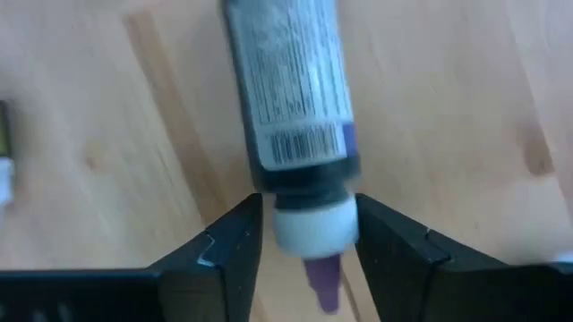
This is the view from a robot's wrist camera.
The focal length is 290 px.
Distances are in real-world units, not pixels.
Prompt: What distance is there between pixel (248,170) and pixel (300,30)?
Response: Looks like 5.7 cm.

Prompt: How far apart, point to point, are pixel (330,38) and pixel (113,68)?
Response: About 8.6 cm.

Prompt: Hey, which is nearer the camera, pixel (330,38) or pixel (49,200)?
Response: Pixel (330,38), by the look of it.

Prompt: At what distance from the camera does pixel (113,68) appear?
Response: 11.3 cm from the camera.

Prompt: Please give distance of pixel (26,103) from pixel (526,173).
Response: They're about 19.7 cm apart.

